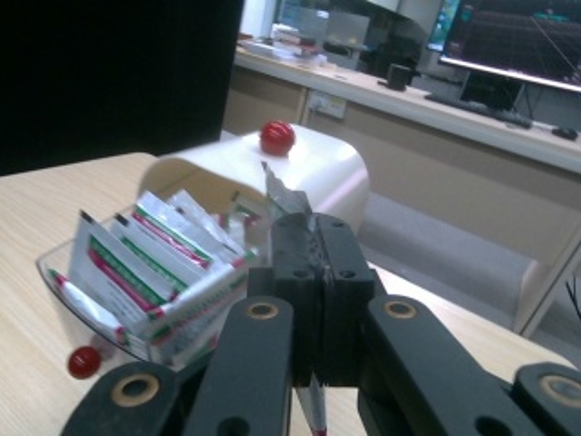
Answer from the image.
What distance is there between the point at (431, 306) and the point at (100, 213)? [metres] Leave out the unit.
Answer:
0.47
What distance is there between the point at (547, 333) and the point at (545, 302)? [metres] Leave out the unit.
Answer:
0.40
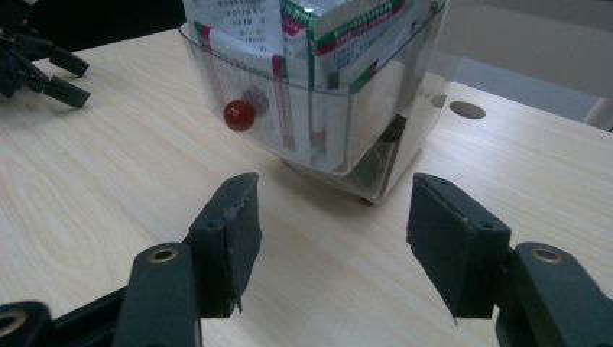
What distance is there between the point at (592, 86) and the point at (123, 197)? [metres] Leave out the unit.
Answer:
1.64
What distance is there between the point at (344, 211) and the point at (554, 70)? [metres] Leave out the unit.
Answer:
1.46
